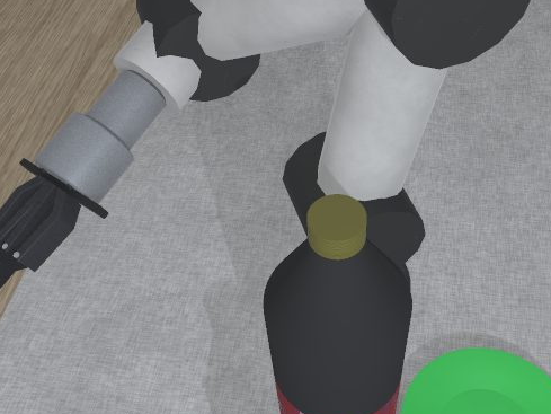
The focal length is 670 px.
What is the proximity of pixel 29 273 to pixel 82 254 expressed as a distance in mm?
57

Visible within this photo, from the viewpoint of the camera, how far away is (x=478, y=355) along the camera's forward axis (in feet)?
1.960

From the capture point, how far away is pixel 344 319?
35.6 centimetres

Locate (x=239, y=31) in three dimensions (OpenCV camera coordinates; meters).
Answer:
(-0.026, -0.129, 0.495)

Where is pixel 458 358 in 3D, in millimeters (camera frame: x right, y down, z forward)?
(163, 135, 597)

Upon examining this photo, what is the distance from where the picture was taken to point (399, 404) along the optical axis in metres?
0.592

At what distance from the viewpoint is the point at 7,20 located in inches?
96.42

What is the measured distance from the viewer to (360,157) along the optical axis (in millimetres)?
473

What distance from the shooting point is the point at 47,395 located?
623mm

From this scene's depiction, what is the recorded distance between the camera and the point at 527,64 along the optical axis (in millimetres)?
868

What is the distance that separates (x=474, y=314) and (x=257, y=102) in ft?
1.268

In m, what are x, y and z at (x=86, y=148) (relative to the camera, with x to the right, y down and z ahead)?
(-0.144, -0.045, 0.515)

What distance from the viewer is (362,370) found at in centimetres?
37.3

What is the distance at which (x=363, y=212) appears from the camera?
0.336m
